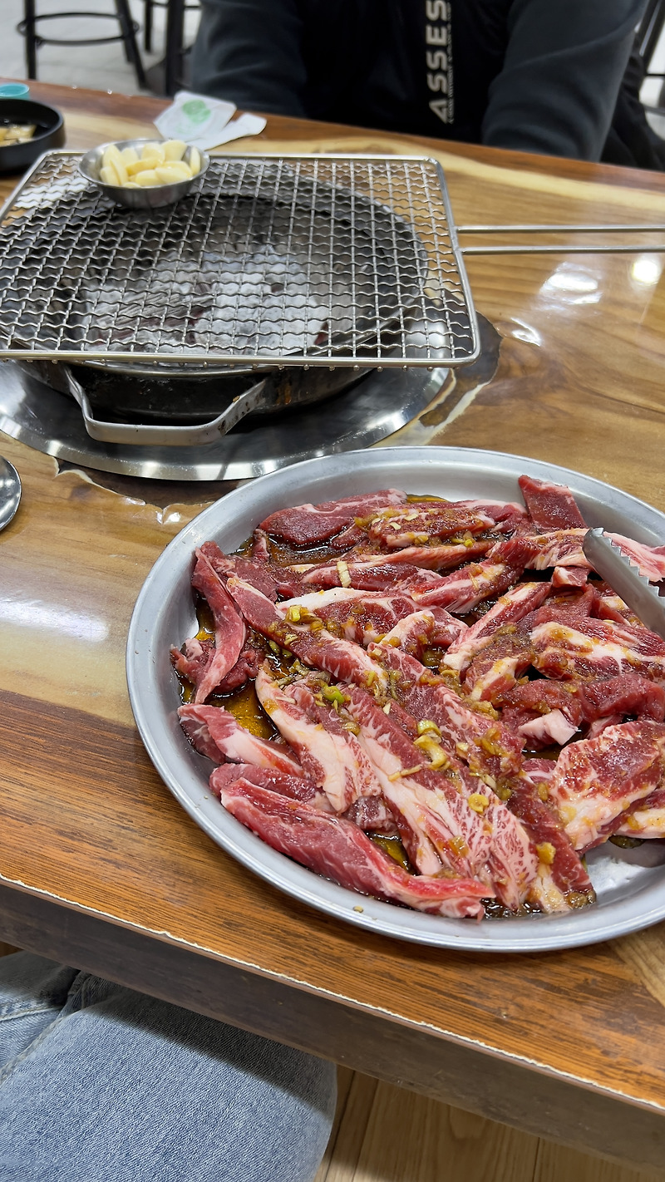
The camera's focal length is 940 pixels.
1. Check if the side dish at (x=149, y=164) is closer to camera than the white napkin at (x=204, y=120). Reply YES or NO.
YES
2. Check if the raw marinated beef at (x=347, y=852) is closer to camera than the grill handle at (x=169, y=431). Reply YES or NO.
YES
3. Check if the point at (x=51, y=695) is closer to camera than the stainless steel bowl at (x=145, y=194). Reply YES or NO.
YES
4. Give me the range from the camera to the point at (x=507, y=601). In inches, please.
about 19.0 inches
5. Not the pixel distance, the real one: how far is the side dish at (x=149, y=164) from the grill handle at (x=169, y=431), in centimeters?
about 26.7 centimeters
